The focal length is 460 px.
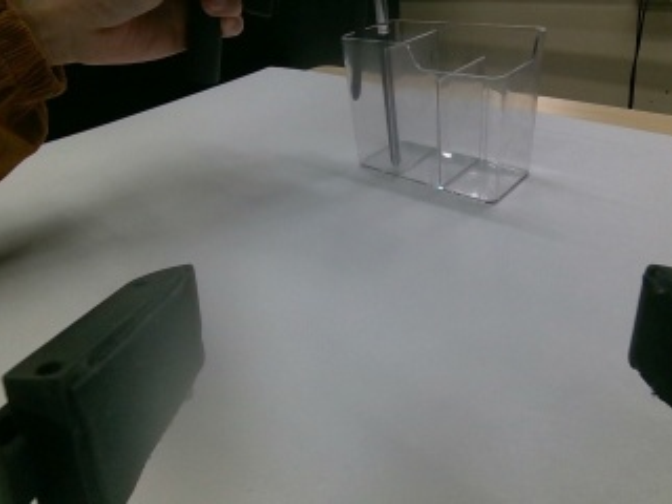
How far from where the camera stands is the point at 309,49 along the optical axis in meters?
1.227

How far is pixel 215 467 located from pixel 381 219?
182 mm

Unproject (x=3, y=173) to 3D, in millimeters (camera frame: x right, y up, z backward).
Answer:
(-206, 49, -301)

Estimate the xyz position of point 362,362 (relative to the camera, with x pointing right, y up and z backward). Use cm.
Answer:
(1.3, -5.1, -21.1)

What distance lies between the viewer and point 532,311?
0.715 ft

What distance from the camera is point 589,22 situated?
48.74 inches

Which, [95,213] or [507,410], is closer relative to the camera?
[507,410]

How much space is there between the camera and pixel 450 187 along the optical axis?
1.042 feet

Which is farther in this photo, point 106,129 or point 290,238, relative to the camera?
point 106,129

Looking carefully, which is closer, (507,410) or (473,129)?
(507,410)

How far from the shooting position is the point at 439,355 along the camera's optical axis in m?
0.206

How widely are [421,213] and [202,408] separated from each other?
0.181 m

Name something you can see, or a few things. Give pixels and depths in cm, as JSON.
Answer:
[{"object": "organizer", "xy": [444, 103], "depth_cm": 28.4}]

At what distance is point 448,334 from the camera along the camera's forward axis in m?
0.216

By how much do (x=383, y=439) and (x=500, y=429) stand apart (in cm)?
4.6

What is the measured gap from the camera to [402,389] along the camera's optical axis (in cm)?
19.5

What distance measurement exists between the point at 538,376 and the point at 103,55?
32.7 centimetres

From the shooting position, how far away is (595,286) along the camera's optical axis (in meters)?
0.224
